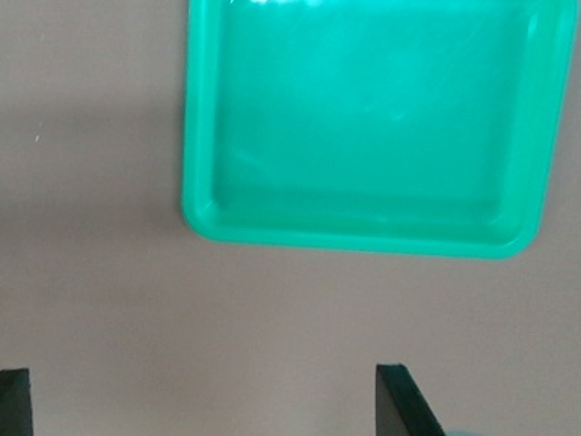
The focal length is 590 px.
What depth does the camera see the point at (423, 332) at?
about 0.627 m
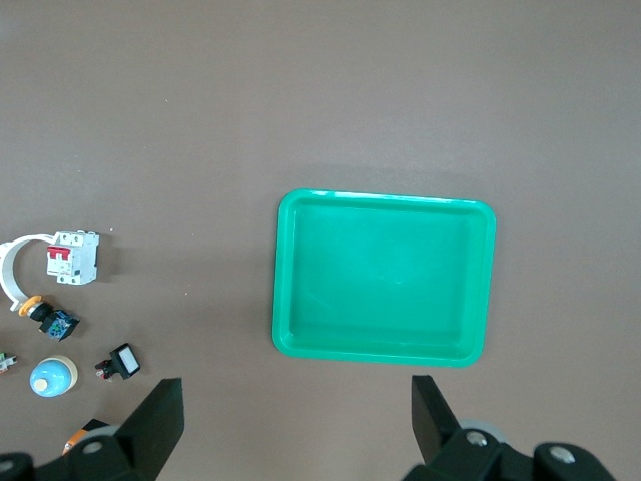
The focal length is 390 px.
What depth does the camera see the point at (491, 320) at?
about 0.630 m
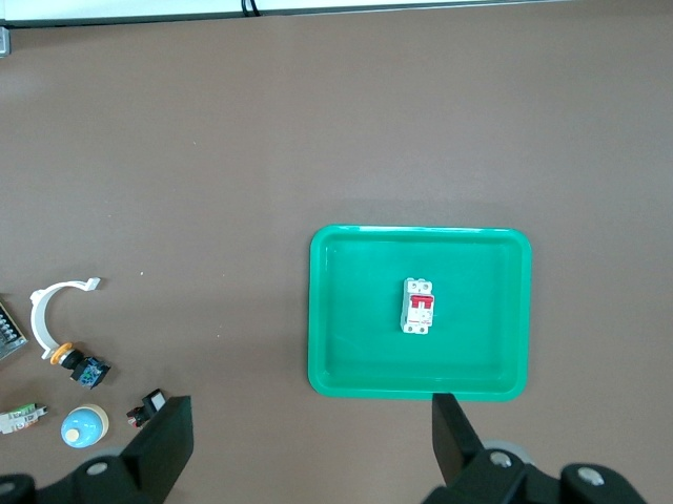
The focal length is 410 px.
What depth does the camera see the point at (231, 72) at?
about 0.637 m
